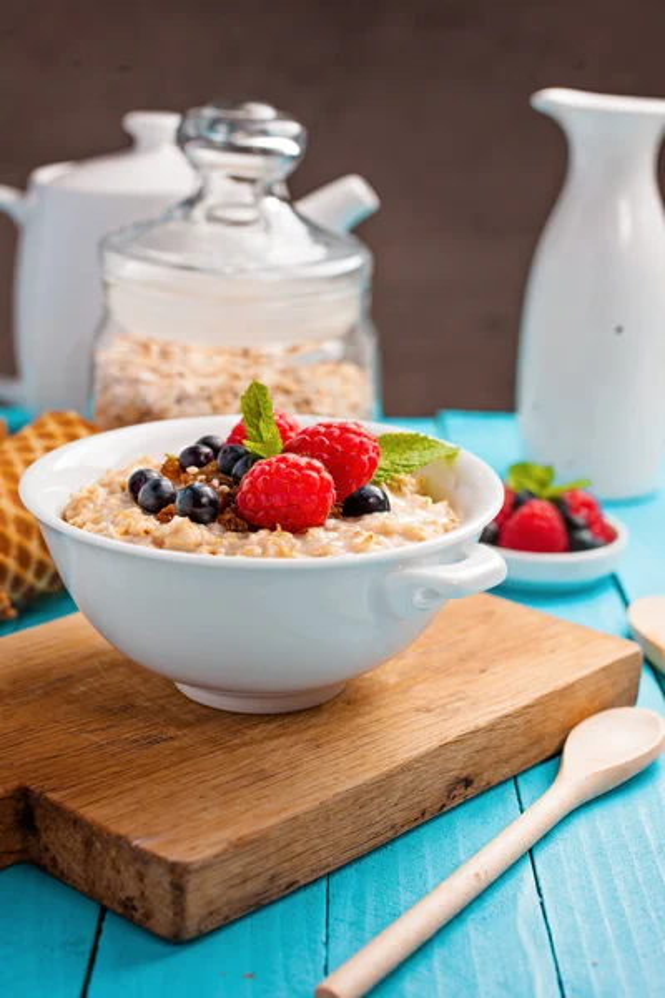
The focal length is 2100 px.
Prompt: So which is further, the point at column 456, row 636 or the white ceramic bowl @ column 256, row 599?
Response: point at column 456, row 636

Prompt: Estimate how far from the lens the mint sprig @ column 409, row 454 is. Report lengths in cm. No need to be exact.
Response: 64

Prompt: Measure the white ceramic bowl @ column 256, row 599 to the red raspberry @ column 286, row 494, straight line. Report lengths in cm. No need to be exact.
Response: 3

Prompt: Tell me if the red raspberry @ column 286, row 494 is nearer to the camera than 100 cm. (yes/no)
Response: Yes.

